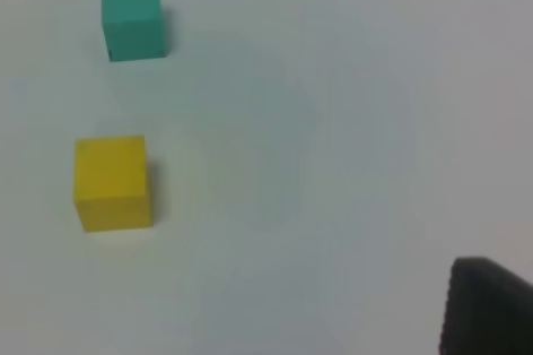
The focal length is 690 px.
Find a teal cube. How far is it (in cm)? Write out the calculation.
Pixel: (132, 18)
Edges: (103, 21), (162, 16)
Apparent size = sqrt((162 - 103)^2 + (21 - 16)^2) = 59 px
Real size: about 3.7 cm
Depth = focal length * real size / apparent size = 690 * 3.7 / 59 = 43.3 cm
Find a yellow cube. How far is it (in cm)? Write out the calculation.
Pixel: (110, 173)
Edges: (106, 138), (114, 228)
Apparent size = sqrt((114 - 106)^2 + (228 - 138)^2) = 90 px
Real size: about 5.1 cm
Depth = focal length * real size / apparent size = 690 * 5.1 / 90 = 39.1 cm
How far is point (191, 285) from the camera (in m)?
0.369
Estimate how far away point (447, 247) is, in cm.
37.7
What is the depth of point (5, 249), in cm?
38.7
